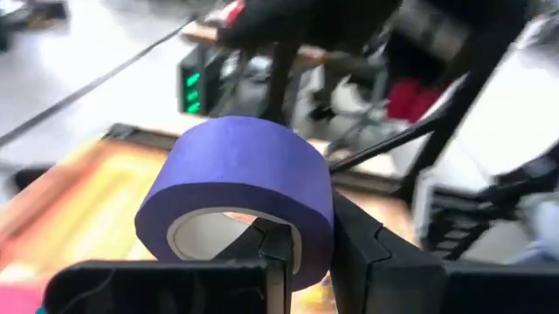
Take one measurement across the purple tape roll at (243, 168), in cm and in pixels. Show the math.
Real size ~ 4.9 cm
Opposite edges: (157, 177), (332, 217)
Size in the image = sqrt((332 - 157)**2 + (217 - 177)**2) = 180 px
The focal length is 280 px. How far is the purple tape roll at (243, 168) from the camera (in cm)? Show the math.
Depth = focal length * real size / size in the image = 280 * 4.9 / 180 = 7.6 cm
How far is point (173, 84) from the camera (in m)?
2.693
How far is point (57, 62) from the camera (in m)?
2.590
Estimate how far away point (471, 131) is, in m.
2.949
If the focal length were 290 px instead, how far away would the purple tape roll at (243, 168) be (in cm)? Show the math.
Depth = focal length * real size / size in the image = 290 * 4.9 / 180 = 7.9 cm
